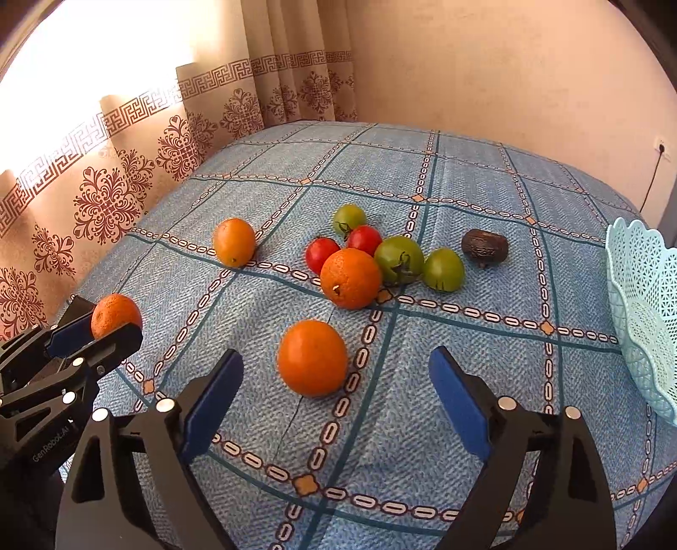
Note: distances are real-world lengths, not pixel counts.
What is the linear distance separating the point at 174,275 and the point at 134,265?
68 mm

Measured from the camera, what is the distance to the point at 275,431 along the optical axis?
0.405 feet

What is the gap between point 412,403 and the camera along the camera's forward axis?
4.97 inches

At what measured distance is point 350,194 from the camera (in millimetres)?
265

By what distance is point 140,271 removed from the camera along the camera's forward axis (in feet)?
0.707

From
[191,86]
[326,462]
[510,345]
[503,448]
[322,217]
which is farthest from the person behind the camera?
[191,86]

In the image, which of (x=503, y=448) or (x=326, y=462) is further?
(x=326, y=462)

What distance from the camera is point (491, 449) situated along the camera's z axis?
0.051 metres

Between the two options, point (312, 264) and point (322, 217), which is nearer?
point (312, 264)

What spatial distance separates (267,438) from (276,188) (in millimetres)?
257

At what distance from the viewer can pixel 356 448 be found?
11.4cm

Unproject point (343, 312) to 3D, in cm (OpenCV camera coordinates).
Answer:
(0.5, 2.2, 17.3)

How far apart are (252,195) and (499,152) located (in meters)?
0.398

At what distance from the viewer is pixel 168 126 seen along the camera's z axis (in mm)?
327

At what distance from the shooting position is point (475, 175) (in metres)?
0.278

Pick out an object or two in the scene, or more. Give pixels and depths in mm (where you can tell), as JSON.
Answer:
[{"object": "dark fruit", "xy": [485, 248], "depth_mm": 166}, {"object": "lace basket", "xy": [643, 313]}]

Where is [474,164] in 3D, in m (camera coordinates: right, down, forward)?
(0.192, -0.159, 0.300)

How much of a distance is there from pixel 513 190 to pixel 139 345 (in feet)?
1.272
